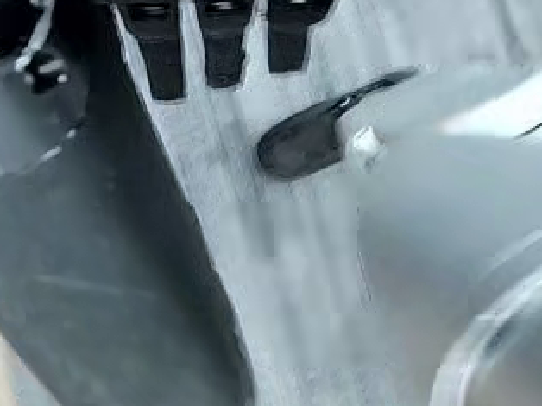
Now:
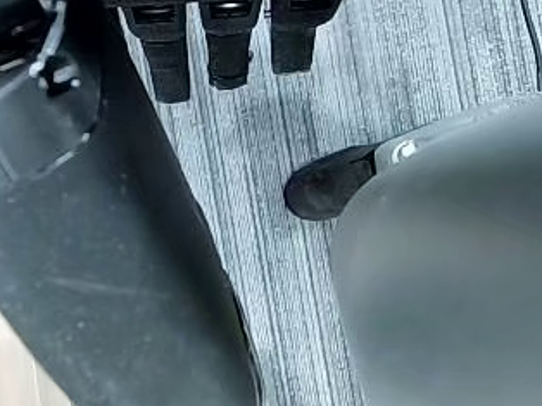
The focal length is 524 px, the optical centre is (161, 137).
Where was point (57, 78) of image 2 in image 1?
moved
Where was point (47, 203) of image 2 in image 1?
moved
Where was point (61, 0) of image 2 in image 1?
on the gripper
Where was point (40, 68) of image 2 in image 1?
moved
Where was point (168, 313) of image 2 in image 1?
on the gripper
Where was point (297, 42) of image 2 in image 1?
on the gripper
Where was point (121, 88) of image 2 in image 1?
on the gripper
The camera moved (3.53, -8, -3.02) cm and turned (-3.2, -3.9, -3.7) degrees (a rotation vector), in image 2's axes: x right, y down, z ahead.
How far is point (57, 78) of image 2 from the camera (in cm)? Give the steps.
Match in image 1: it moved, so can't triangulate
Depth by eye: about 6.0 cm
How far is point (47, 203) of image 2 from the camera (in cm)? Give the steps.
Match in image 1: it moved, so can't triangulate
Depth by eye: about 6.5 cm
